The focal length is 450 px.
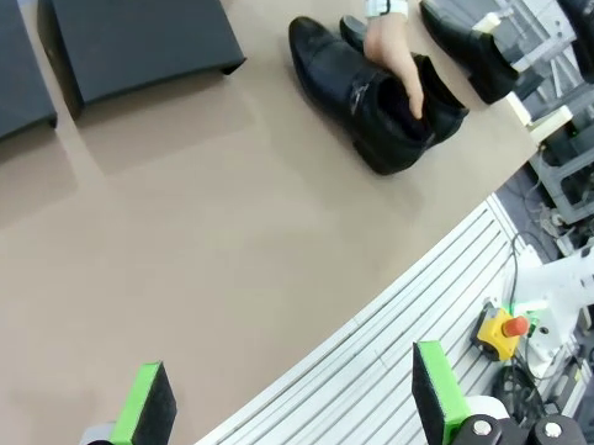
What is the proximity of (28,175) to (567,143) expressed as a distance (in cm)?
290.5

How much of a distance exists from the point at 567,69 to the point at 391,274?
424.2 centimetres

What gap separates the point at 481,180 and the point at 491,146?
0.355ft

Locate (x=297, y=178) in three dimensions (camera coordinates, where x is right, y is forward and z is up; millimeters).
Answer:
(1, 589, 58)

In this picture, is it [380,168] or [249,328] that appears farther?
[380,168]

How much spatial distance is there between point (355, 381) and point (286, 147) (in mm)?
376

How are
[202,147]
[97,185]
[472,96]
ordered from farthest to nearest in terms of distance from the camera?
[472,96]
[202,147]
[97,185]

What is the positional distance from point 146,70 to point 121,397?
351 mm

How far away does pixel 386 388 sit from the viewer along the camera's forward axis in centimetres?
69.8

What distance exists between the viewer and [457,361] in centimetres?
78.3

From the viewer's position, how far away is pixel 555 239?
8.020 ft

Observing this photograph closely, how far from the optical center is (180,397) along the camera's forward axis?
1.397 feet

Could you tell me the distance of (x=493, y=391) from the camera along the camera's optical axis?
0.794m

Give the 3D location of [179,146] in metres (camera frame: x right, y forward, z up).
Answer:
(-0.142, 0.526, 0.093)

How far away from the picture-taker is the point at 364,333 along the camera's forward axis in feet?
2.341

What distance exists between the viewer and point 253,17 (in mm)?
663

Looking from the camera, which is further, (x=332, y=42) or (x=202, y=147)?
(x=332, y=42)

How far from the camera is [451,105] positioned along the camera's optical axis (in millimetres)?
672

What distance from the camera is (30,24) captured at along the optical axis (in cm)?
47.8

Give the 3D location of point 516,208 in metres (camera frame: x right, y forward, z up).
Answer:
(1.244, 2.335, 0.084)

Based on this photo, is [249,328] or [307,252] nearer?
[249,328]

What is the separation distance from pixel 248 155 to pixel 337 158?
136mm

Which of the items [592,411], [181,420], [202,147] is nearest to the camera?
[181,420]
